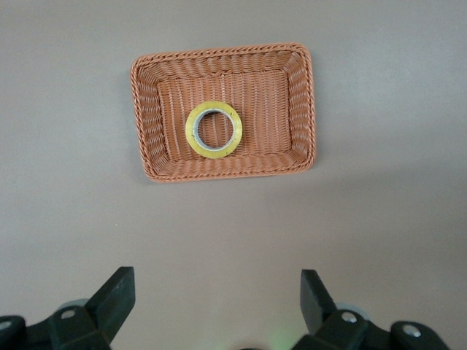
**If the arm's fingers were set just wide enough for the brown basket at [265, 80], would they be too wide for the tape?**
yes

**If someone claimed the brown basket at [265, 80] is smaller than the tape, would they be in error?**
yes

